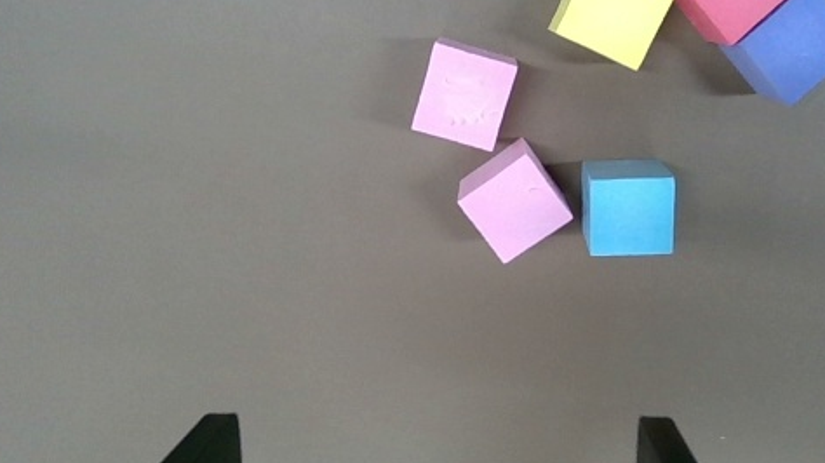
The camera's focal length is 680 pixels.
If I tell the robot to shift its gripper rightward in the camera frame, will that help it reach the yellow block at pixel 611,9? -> yes
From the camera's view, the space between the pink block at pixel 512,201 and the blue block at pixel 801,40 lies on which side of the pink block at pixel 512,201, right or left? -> right
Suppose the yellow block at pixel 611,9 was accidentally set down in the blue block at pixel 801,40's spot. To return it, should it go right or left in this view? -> left
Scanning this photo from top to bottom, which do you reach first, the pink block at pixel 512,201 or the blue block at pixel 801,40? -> the blue block
